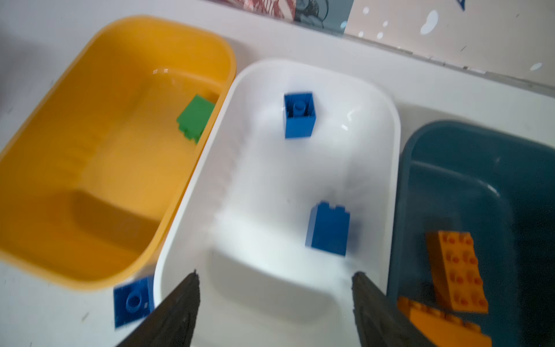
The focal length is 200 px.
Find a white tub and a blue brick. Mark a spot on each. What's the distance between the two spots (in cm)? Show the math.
White tub: pixel (276, 297), depth ≈ 19.1 cm
Blue brick: pixel (328, 223), depth ≈ 18.1 cm
Difference across the image ≈ 8.5 cm
Depth difference = 19.1 − 18.1 = 1.0 cm
Total distance = √(difference across the image² + depth difference²) = √(8.5² + 1.0²) = 8.6 cm
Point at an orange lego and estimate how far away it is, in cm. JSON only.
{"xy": [453, 260], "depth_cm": 18.0}
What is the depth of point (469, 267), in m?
0.180
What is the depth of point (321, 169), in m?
0.230
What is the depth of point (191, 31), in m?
0.213
